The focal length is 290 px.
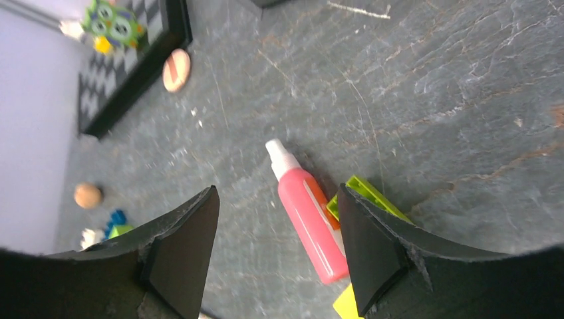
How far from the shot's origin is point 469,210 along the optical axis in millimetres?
175

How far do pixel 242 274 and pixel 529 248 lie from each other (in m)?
0.22

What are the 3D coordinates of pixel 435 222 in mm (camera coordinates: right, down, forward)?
(101, 40, 185)

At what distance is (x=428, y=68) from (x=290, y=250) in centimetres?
18.0

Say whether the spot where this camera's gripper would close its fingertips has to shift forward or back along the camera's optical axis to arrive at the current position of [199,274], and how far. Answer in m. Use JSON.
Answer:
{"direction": "back", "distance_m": 0.035}

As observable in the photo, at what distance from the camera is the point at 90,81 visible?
54.5cm

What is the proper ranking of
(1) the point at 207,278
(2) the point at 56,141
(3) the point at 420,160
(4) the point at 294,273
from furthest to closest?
(2) the point at 56,141
(1) the point at 207,278
(4) the point at 294,273
(3) the point at 420,160

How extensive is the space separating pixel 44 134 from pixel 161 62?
1.669 ft

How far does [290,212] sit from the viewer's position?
22.0 centimetres

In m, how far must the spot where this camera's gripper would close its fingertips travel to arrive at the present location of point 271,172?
0.13

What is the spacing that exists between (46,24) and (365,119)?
0.90 m

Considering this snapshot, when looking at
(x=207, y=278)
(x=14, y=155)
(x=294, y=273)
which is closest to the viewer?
(x=294, y=273)

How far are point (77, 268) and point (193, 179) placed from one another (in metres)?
0.32

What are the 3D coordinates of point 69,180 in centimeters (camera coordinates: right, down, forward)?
(-47.5, 4.5, 64.1)

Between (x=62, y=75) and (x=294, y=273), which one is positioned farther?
(x=62, y=75)

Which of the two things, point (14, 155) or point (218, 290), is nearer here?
point (218, 290)

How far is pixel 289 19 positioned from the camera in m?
0.30

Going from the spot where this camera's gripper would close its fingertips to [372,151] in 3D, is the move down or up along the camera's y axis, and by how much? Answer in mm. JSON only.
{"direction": "up", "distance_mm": 24}

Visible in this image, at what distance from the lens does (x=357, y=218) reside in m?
0.11

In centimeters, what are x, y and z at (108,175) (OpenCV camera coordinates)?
(-31.0, 2.8, 51.3)

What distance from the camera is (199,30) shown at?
40.4cm

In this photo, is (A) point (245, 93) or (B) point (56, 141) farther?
(B) point (56, 141)

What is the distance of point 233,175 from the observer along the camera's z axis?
1.014 ft

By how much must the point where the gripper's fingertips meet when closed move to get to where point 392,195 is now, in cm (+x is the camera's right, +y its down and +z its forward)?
(8.1, 0.8, 5.5)

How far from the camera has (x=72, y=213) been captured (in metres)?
0.59

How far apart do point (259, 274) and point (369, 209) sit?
0.617 feet

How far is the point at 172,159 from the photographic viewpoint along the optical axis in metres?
0.39
